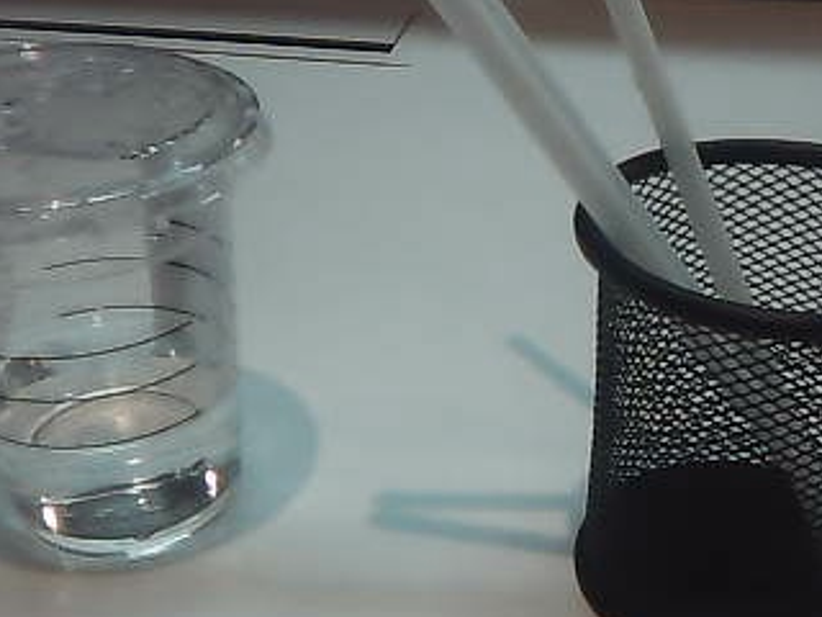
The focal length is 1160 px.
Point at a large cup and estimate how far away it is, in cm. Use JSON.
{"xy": [42, 186], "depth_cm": 23.9}
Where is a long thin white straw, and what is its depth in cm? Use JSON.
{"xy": [674, 127], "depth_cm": 25.6}
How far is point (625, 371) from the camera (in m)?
0.252
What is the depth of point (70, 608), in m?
0.292
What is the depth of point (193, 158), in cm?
24.6
